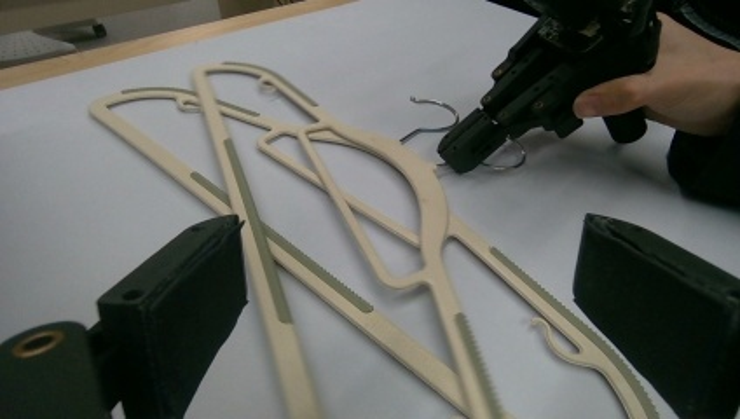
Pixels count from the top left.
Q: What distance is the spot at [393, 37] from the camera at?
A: 435 mm.
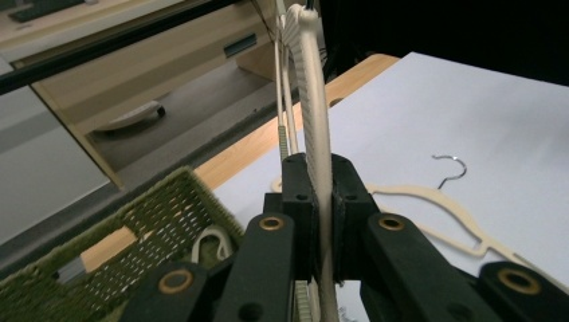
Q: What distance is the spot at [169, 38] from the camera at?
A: 1304 mm.
